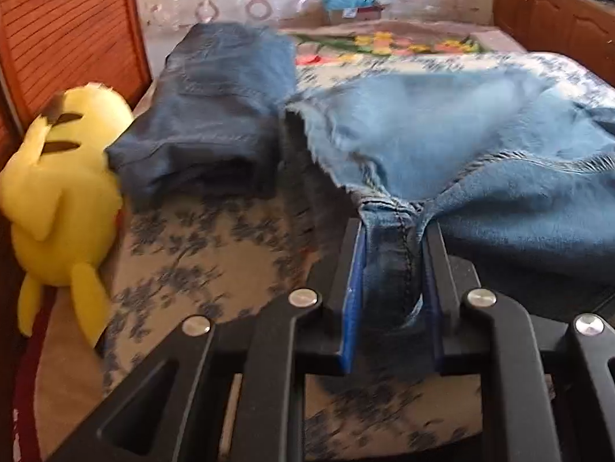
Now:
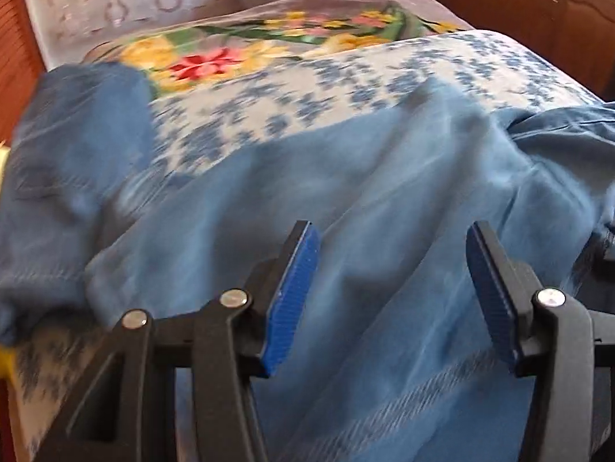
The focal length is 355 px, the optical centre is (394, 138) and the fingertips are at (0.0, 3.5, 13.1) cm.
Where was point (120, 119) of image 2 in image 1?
[279, 64]
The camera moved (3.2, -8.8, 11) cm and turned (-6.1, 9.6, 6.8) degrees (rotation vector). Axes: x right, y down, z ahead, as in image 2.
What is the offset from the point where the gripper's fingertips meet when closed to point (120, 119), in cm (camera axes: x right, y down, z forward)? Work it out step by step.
In image 1: (279, 64)
Lens distortion: noticeable, but triangulation still works here
With the camera's turn undone = (279, 64) rotated by (6.1, -9.6, -6.8) degrees = (193, 36)
Disparity in y = 36 − 119 = -83 px
Pixels from centre = 36 − 138 = -102 px
Depth = (focal length × move down − pixels from centre × move ahead) / disparity = (355 × (-8.8) − (-102) × 11) / (-83) = (-3124 − (-1122)) / (-83) = -2002 / (-83) = 24.1 cm
Right of the camera ≈ -23.9 cm
Down from the camera ≈ -1.7 cm
Offset = (right, down, depth) − fingertips = (-23.9, -1.7, 24.1) − (0.0, 3.5, 13.1) = (-23.9, -5.2, 11.0) cm
Is that point where the fingertips would close? no
